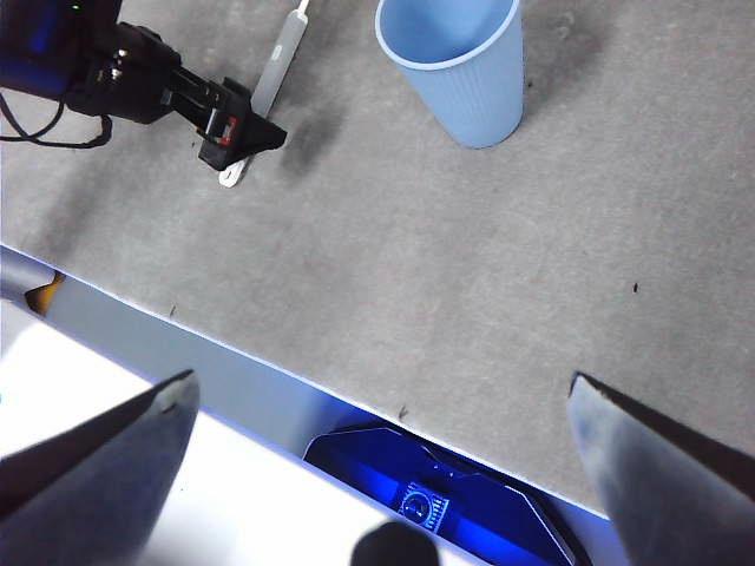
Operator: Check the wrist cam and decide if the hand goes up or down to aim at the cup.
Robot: Up, in the camera frame.
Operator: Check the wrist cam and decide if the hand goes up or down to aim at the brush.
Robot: Up, in the camera frame.
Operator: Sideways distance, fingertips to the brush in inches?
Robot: Roughly 3.7 inches to the left.
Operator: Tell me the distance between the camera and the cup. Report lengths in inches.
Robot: Around 11.1 inches.
